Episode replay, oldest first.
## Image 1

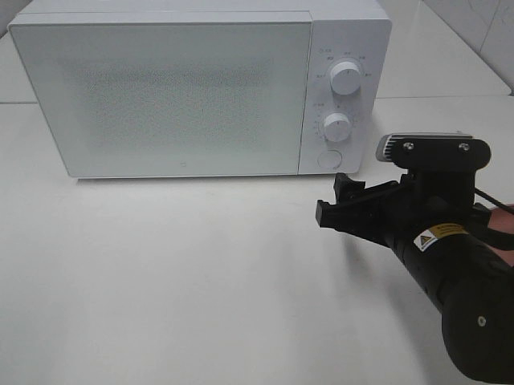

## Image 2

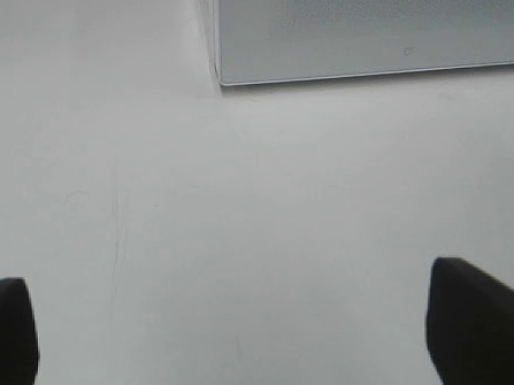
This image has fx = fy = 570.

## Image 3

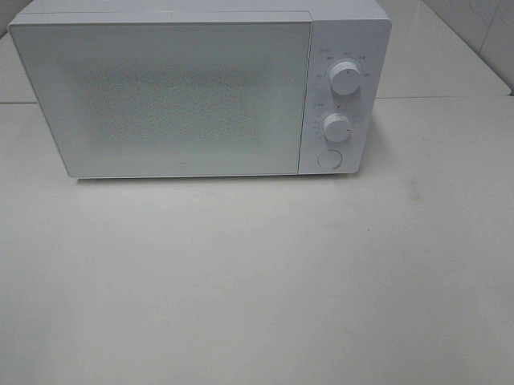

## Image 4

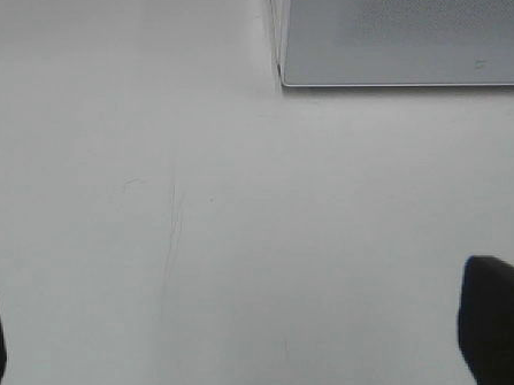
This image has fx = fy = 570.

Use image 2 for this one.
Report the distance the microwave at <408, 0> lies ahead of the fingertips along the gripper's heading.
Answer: The approach-axis offset between the TCP and the microwave at <408, 0> is 0.400 meters.
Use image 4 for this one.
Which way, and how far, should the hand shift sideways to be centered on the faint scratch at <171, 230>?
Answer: The left/right displacement of the faint scratch at <171, 230> relative to the tool tip is 0.043 meters left.
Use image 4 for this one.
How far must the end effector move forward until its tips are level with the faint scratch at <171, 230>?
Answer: The gripper's remaining advance to be level with the faint scratch at <171, 230> is 0.294 meters.
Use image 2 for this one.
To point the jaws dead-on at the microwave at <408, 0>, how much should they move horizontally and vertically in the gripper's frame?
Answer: To face the microwave at <408, 0> head-on, the hand should translate 0.155 meters right and 0.034 meters up.
